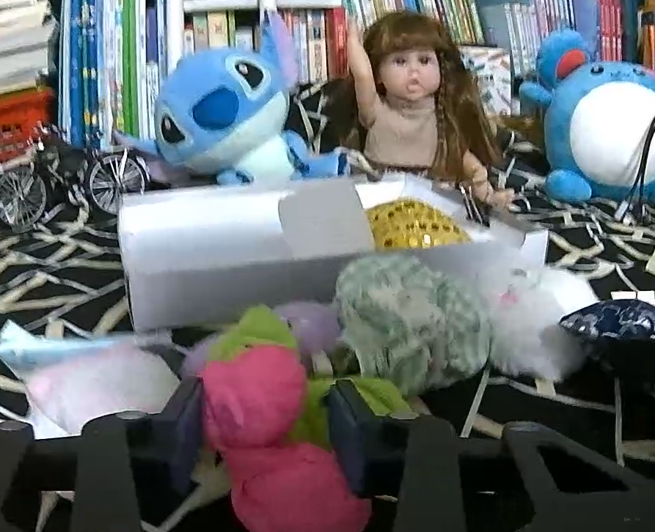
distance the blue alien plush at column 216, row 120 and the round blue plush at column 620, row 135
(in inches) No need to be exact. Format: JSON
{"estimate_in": 19}
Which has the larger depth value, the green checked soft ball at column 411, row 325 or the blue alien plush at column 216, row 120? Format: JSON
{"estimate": "blue alien plush"}
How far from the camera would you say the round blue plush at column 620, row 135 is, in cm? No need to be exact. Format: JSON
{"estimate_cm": 58}
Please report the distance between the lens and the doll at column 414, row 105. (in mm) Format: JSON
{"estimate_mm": 604}
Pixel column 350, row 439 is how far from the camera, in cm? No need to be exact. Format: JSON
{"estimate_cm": 11}
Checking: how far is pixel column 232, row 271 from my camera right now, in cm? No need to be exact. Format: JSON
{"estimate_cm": 31}
